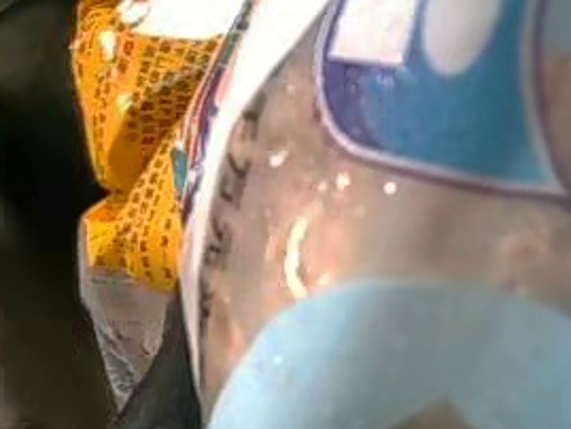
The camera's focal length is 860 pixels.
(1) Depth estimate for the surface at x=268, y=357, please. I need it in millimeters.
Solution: 64
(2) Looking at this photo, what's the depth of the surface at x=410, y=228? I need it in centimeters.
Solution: 6
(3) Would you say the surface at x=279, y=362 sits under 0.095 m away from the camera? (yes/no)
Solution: yes
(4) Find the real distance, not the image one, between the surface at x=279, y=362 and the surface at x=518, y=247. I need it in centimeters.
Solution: 2
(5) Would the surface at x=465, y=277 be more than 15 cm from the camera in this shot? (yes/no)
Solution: no
